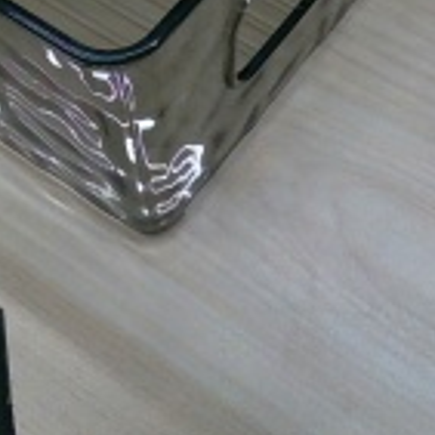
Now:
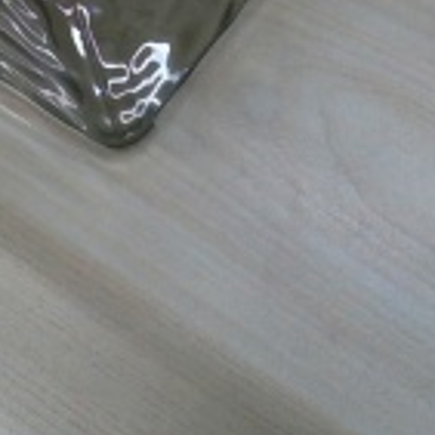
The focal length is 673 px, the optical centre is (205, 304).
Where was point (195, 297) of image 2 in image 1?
[221, 371]
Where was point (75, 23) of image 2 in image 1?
[130, 133]
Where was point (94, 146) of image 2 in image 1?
[129, 232]
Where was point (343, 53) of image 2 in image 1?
[353, 154]
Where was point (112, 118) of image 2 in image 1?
[150, 209]
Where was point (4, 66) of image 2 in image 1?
[53, 161]
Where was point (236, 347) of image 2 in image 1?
[258, 417]
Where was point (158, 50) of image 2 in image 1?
[194, 152]
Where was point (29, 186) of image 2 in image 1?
[70, 267]
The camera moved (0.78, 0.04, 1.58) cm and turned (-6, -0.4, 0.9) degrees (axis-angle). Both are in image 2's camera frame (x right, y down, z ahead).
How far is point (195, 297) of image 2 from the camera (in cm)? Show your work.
Same point in image 1: (221, 371)
Lens distortion: small
With the camera's turn undone = (221, 371) rotated by (6, 0.4, -0.9) degrees = (226, 300)
Shift in x = 226 − 195 = 31 px
Pixels from centre = 226 − 205 = 21 px
Depth = (focal length × move right − pixels from centre × move ahead) / shift = (673 × 0.78 − 21 × 1.58) / 31 = (524.94 − 33.18) / 31 = 491.76 / 31 = 15.9 cm
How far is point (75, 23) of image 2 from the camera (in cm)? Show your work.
Same point in image 1: (130, 133)
Lens distortion: small
With the camera's turn undone = (130, 133) rotated by (6, 0.4, -0.9) degrees = (129, 57)
Shift in x = 129 − 75 = 54 px
Pixels from centre = 129 − 205 = -76 px
Depth = (focal length × move right − pixels from centre × move ahead) / shift = (673 × 0.78 − (-76) × 1.58) / 54 = (524.94 − (-120.08)) / 54 = 645.02 / 54 = 11.9 cm
